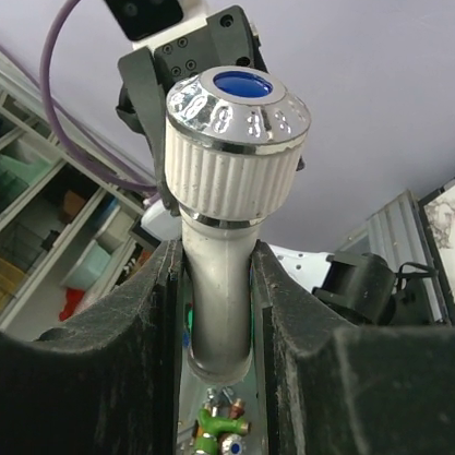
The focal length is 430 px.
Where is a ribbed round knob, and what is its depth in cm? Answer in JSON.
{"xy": [238, 127], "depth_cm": 10.0}
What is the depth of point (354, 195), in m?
0.766
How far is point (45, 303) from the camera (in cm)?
230.8
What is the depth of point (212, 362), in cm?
12.8
